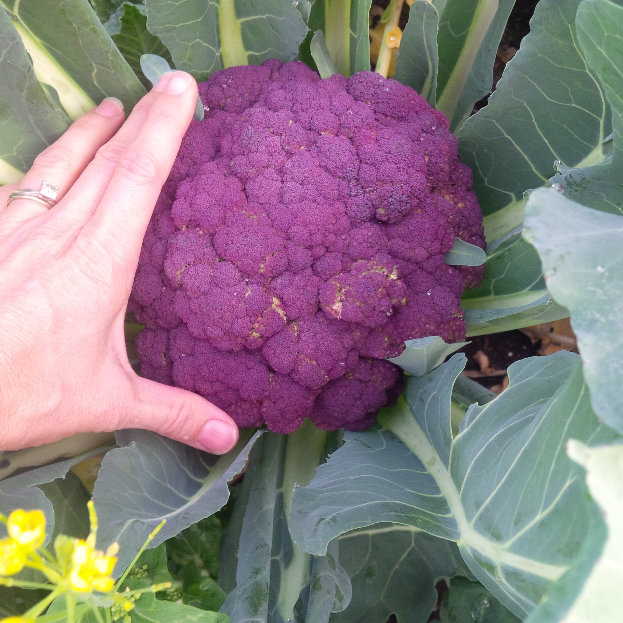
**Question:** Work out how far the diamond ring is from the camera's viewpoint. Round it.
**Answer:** It's about 30 cm away.

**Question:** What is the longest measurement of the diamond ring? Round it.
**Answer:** My estimate is 2 cm.

